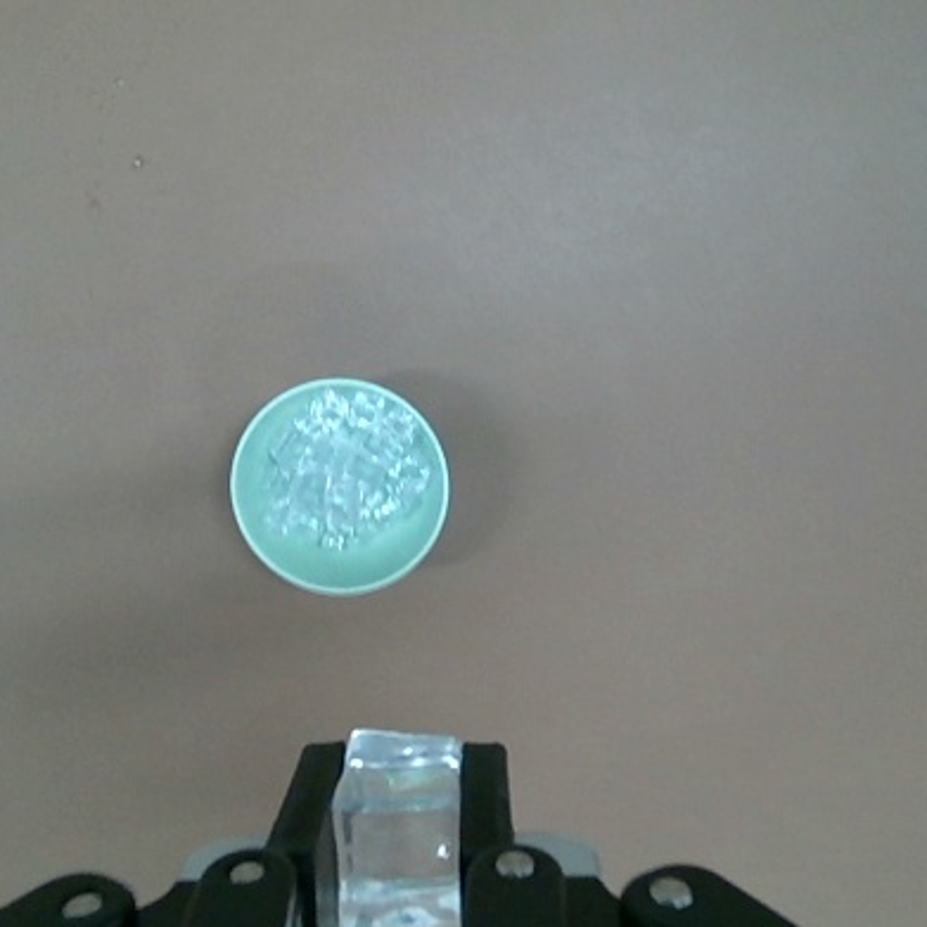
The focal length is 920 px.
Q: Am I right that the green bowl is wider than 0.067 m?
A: Yep.
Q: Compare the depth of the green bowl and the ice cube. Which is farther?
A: The green bowl.
